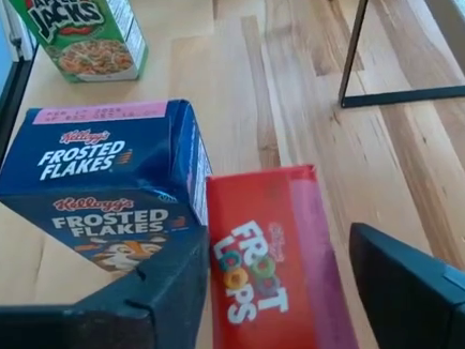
fingertip closer (the blue cereal box @ (107, 168) or the red cereal box @ (283, 329)) ... red cereal box
